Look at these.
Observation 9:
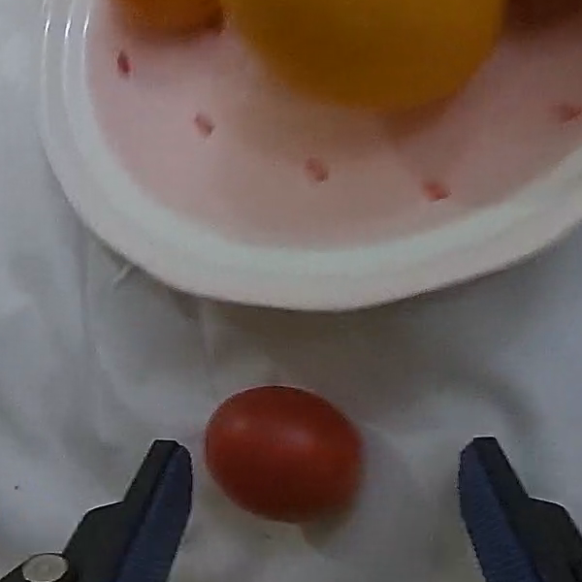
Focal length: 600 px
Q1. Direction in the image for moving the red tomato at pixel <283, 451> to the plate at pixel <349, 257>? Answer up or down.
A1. up

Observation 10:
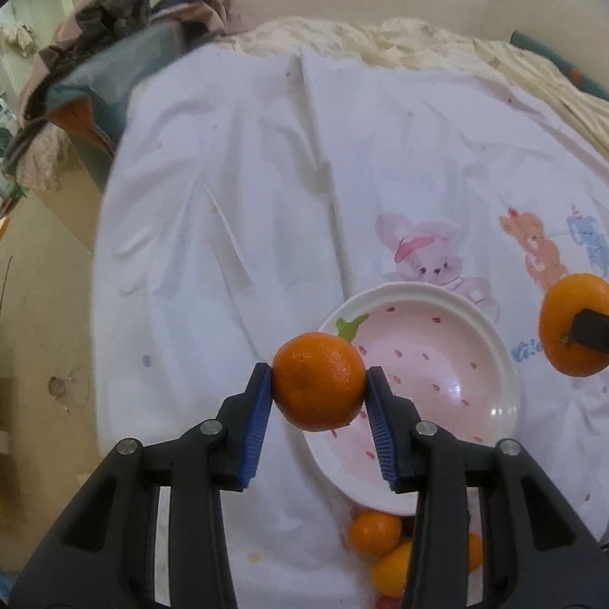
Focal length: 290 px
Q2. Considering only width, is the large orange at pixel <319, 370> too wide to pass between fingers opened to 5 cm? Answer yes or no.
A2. no

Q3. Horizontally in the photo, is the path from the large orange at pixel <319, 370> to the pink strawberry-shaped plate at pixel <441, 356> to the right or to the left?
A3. right

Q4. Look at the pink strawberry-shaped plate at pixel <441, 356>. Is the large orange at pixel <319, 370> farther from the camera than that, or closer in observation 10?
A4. closer

